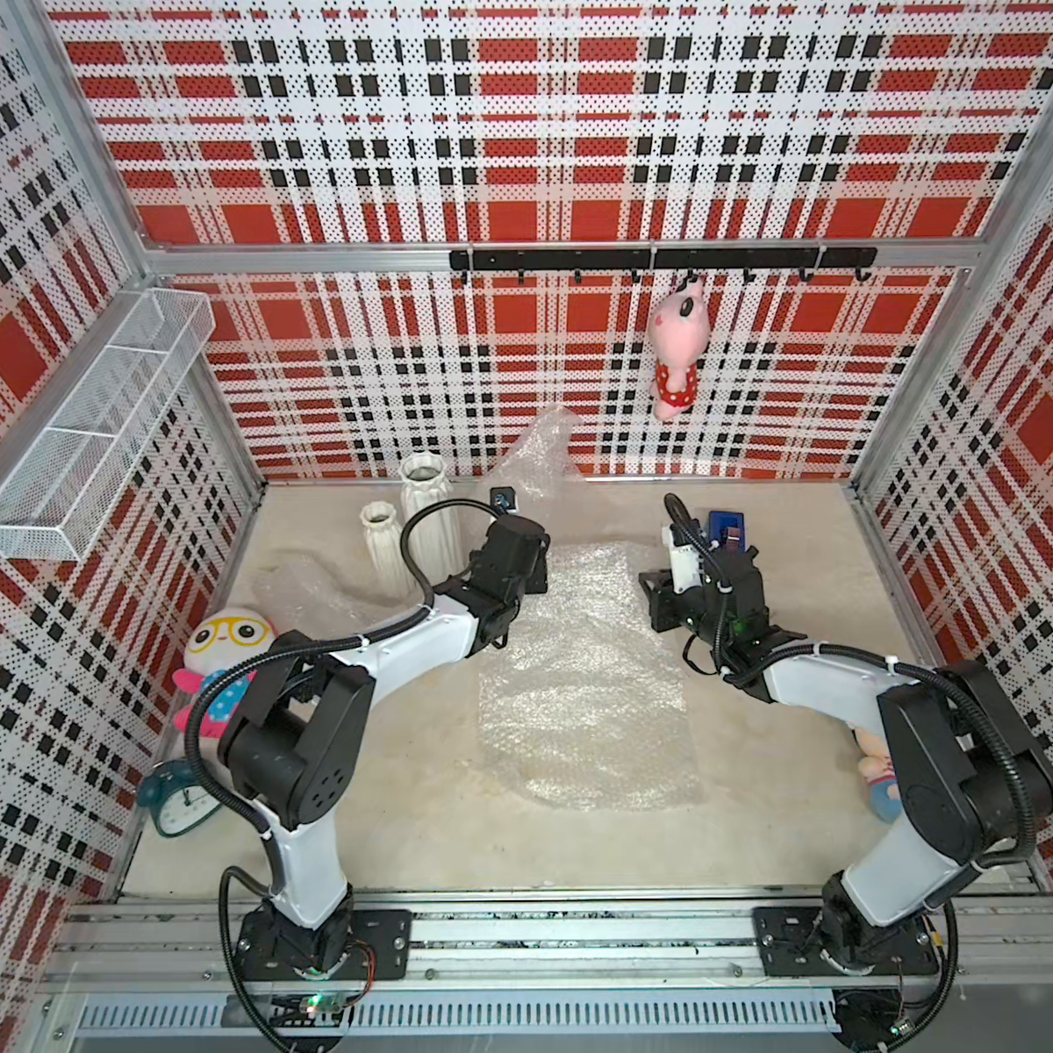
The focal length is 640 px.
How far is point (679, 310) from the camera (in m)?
0.916
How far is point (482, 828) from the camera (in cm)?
84.0
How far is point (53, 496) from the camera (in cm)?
70.4
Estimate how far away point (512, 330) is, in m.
1.036
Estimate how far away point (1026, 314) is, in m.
0.870
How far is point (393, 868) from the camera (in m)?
0.817
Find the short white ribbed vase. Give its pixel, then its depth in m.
(381, 519), 0.960 m
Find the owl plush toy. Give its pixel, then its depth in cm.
(229, 638), 93.1 cm
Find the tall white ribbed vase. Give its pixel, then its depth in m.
(423, 472), 0.970 m
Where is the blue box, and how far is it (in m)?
(731, 529), 1.072 m
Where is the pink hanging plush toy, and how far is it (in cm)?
(678, 324), 91.7 cm
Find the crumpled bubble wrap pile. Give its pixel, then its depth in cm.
(545, 476), 119.3 cm
